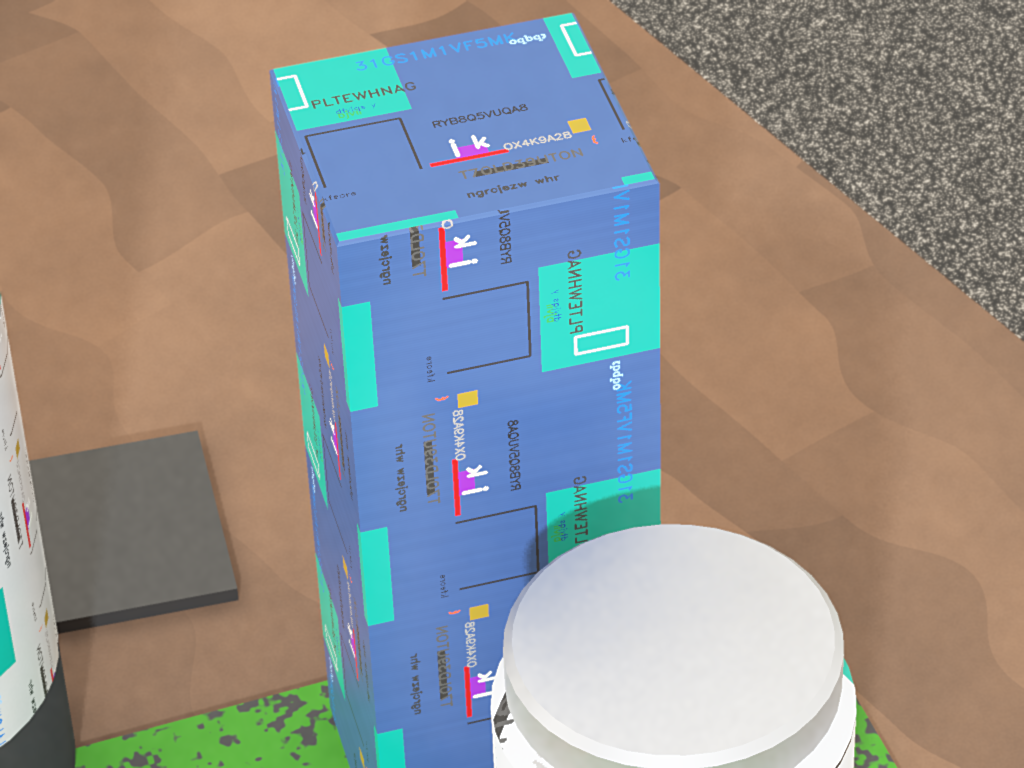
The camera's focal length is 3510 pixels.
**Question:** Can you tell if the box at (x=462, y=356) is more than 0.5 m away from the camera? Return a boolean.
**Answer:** True

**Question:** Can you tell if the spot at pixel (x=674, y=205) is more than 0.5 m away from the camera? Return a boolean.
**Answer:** True

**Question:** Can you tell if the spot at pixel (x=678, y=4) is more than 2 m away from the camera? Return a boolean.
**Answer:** True

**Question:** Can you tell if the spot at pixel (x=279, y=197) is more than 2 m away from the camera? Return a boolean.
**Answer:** False

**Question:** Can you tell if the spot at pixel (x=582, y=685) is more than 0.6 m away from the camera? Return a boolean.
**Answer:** True

